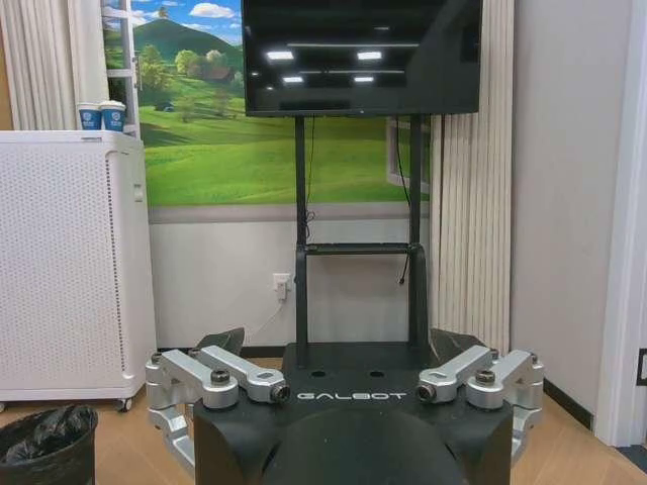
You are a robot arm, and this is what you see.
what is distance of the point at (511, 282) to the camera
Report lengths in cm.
The depth is 188.5 cm.
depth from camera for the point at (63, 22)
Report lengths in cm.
Roughly 167.7 cm from the viewpoint.
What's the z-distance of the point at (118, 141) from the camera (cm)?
Roughly 143.5 cm.
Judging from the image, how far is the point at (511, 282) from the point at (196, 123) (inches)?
That's roughly 66.1 in.
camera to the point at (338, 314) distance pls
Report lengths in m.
I'd estimate 2.024 m.
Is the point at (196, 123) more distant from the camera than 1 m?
yes
